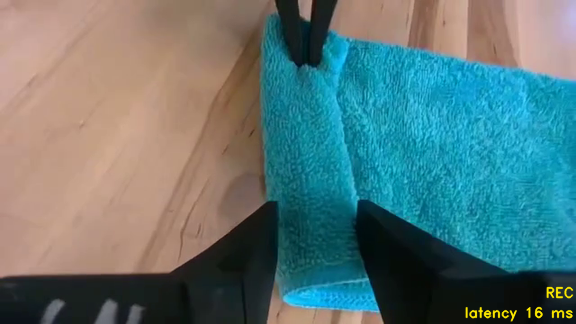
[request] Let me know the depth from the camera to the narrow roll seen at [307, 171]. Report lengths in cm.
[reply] 11.9
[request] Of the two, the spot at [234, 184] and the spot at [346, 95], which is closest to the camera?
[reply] spot at [234, 184]
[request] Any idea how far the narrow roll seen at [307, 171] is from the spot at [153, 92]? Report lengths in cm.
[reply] 9.0
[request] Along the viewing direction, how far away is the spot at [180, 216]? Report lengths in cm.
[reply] 12.4
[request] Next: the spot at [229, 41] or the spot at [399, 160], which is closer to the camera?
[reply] spot at [399, 160]
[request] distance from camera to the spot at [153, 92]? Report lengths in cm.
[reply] 14.7
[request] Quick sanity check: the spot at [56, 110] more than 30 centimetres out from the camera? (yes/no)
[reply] No.
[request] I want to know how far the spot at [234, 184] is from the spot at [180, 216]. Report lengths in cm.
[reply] 2.7
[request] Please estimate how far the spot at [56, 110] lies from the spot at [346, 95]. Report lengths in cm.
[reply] 14.1
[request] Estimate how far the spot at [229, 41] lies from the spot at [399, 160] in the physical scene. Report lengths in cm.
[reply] 11.7
